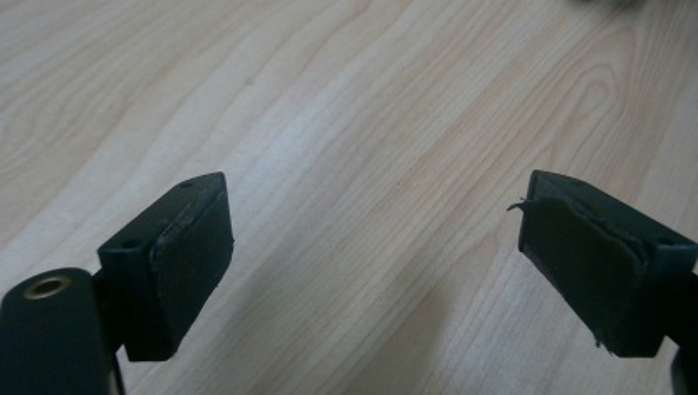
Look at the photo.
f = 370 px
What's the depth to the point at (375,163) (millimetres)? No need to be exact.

139

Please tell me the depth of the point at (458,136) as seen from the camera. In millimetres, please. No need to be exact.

149

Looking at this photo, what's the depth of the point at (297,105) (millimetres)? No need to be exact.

147

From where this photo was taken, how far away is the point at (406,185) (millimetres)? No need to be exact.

137

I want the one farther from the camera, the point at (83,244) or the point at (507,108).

point at (507,108)

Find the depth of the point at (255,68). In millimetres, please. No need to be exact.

154

